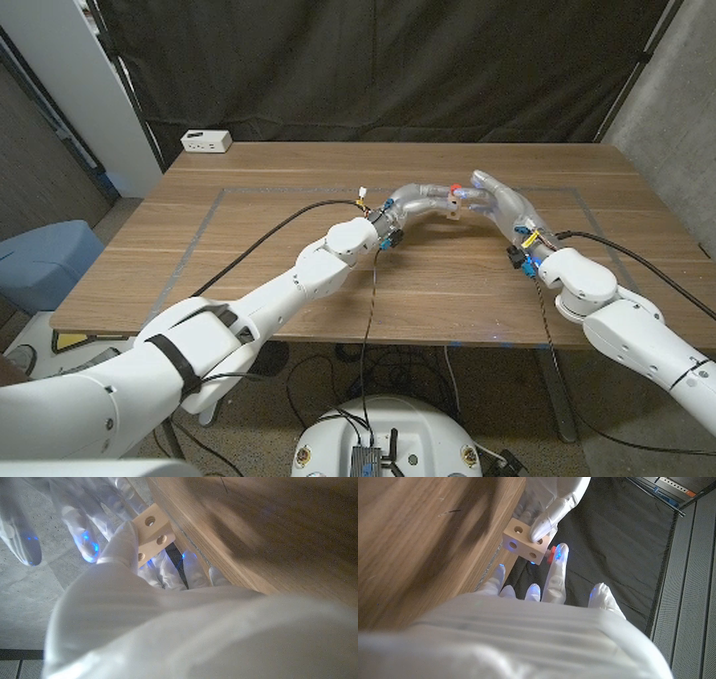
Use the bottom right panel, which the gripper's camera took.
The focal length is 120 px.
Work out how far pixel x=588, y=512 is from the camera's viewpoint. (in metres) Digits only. 0.762
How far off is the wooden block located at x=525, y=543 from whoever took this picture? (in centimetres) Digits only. 16.8
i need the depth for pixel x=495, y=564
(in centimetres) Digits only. 40.5
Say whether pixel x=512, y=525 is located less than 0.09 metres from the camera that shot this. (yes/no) No.
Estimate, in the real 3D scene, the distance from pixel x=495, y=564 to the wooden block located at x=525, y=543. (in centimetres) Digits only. 26.8
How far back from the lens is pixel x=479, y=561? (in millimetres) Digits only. 304
